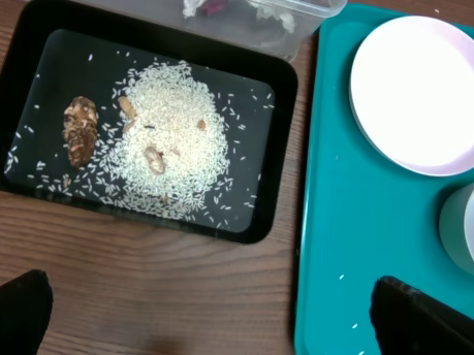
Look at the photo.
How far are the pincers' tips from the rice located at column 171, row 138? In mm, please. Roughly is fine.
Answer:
251 millimetres
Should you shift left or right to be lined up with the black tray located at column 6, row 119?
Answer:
left
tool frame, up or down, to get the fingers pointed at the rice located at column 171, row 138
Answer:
down
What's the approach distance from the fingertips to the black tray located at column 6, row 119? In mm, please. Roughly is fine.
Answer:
229 millimetres
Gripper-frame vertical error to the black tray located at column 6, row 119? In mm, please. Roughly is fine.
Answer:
22 millimetres down
